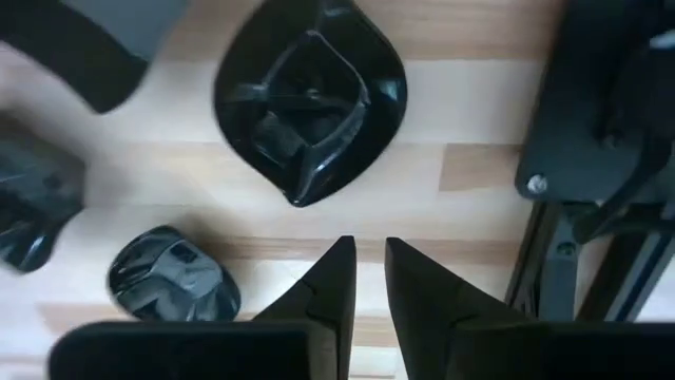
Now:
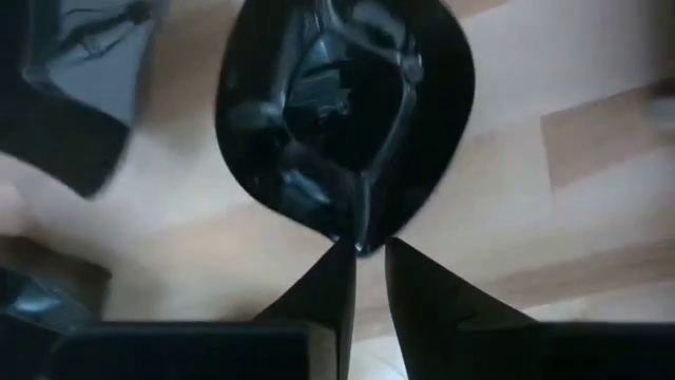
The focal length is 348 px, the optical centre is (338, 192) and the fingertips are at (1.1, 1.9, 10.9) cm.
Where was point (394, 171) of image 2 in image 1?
[336, 155]
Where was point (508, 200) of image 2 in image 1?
[408, 191]
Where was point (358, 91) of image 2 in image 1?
[327, 92]
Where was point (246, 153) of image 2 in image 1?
[234, 117]
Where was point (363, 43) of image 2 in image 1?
[342, 59]
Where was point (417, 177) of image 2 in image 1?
[351, 162]
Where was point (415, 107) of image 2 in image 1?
[362, 116]
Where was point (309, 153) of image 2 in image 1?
[280, 125]
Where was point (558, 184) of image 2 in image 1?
[442, 189]
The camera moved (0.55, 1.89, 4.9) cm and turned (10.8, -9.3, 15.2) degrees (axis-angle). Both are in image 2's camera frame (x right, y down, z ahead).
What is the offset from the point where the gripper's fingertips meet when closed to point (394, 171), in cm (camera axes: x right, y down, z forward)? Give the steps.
Same point in image 1: (336, 155)
Lens distortion: small
Corrected for the turn = (336, 155) rotated by (-10.8, 9.3, -15.2) degrees = (391, 214)
Shift in y = 214 - 171 = 43 px
Pixels from centre = 214 - 192 = 22 px
Depth = (focal length · move down - pixels from centre · move ahead) / shift = (348 · 1.89 - 22 · 4.9) / 43 = (657.72 - 107.8) / 43 = 549.92 / 43 = 12.8 cm
Right of the camera = (x - centre x) · depth / focal length = (394 - 338) · 12.8 / 348 = 2.1 cm
Down from the camera = (y - centre y) · depth / focal length = (171 - 192) · 12.8 / 348 = -0.8 cm
From the fingertips = (right, down, depth) - fingertips = (2.1, -0.8, 12.8) - (1.1, 1.9, 10.9) = (1.0, -2.7, 1.9) cm
Between the fingers? no
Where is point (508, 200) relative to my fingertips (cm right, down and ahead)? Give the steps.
Same point in image 1: (408, 191)
Lens distortion: small
Corrected for the turn = (408, 191) rotated by (-10.8, 9.3, -15.2) degrees = (476, 231)
Shift in x = 476 - 508 = -32 px
Pixels from centre = 476 - 338 = 138 px
Depth = (focal length · move right - pixels from centre · move ahead) / shift = (348 · 0.55 - 138 · 4.9) / (-32) = (191.4 - 676.2) / (-32) = -484.8 / (-32) = 15.2 cm
Right of the camera = (x - centre x) · depth / focal length = (508 - 338) · 15.2 / 348 = 7.4 cm
Down from the camera = (y - centre y) · depth / focal length = (200 - 192) · 15.2 / 348 = 0.3 cm
From the fingertips = (right, down, depth) - fingertips = (7.4, 0.3, 15.2) - (1.1, 1.9, 10.9) = (6.3, -1.6, 4.3) cm
Between the fingers? no
